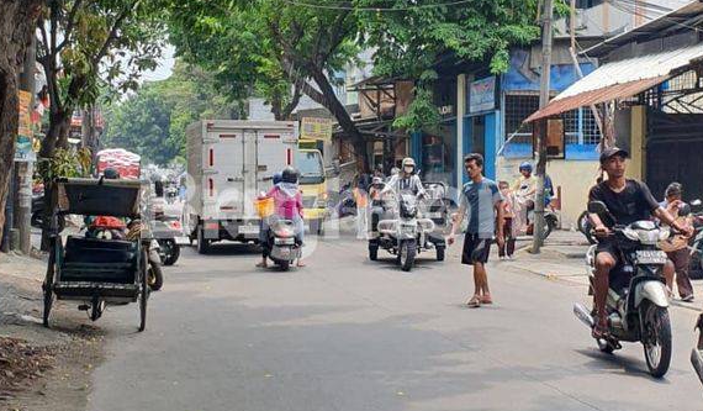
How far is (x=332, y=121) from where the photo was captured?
1716 inches

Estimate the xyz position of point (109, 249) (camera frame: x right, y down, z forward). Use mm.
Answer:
(-2622, 480, 10511)

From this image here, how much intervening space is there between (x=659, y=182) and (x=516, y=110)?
7779 mm

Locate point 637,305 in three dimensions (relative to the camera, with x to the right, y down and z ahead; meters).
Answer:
(2.35, 0.82, 8.06)

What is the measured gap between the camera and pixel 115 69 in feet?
66.7

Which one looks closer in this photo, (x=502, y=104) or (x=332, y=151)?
(x=502, y=104)

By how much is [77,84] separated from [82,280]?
6928 mm

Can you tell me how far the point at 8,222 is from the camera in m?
16.9

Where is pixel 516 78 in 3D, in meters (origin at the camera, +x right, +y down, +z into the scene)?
(5.01, -3.86, 29.84)

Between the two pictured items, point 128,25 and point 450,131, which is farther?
point 450,131

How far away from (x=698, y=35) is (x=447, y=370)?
544 inches

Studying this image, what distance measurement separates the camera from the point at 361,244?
75.8 ft

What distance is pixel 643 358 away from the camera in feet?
28.8

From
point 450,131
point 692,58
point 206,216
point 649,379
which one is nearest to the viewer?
point 649,379

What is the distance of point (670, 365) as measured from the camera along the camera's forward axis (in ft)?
27.5

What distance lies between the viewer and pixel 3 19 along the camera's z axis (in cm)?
713

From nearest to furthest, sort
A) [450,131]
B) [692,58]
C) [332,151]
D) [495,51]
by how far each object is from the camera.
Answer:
[692,58], [495,51], [450,131], [332,151]

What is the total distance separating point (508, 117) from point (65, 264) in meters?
21.7

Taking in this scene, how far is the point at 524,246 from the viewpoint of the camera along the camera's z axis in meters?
22.4

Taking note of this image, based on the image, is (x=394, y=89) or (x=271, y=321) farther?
(x=394, y=89)

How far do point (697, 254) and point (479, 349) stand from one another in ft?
22.2

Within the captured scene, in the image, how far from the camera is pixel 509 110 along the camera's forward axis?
1191 inches

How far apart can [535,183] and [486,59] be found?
326 inches
